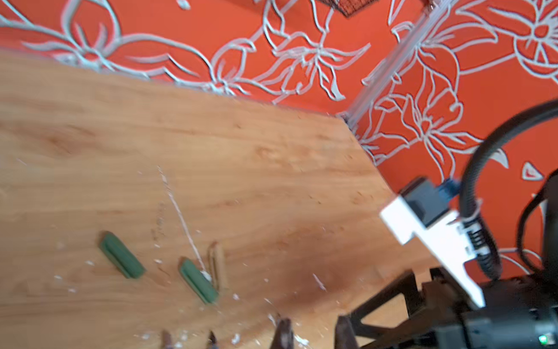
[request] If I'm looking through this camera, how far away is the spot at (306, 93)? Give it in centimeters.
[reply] Around 77.0 cm.
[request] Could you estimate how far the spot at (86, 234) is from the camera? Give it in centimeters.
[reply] 33.8 cm, roughly.
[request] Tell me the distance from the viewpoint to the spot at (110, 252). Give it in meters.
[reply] Maybe 0.334 m.
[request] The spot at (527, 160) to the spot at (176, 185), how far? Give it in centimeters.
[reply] It's about 70.5 cm.
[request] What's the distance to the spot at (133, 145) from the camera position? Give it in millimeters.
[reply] I'd estimate 448 mm.
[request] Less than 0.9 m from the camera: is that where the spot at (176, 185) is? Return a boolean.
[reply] True
